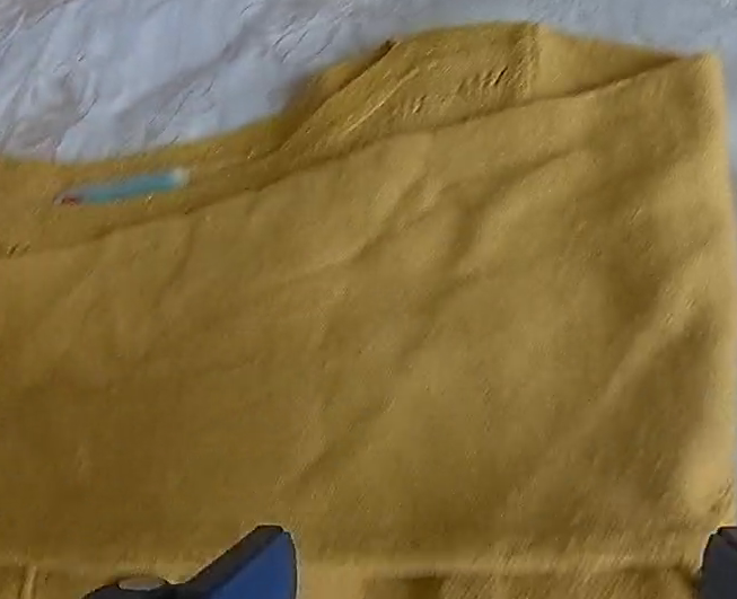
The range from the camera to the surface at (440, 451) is 20.1 cm.
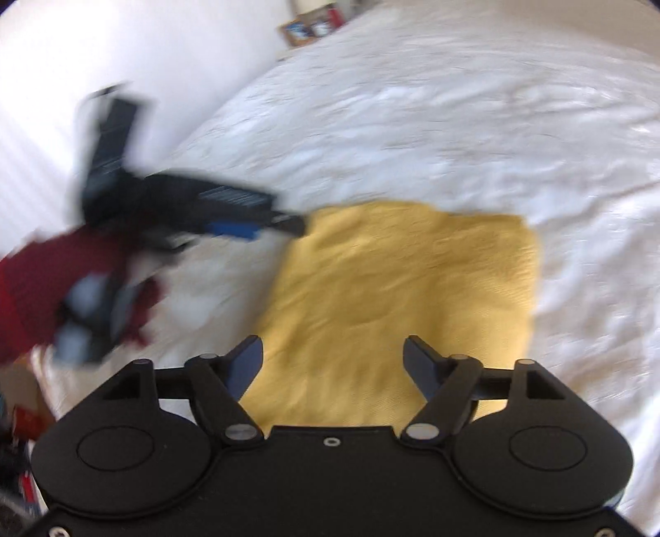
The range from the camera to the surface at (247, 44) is 125.4 cm.
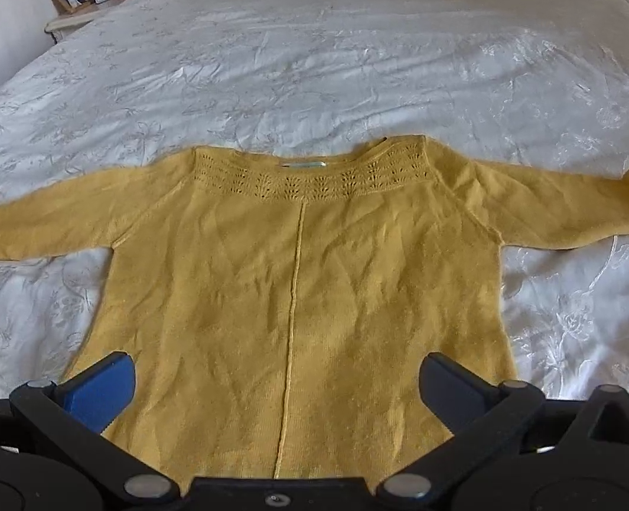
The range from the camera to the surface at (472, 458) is 6.4 cm.
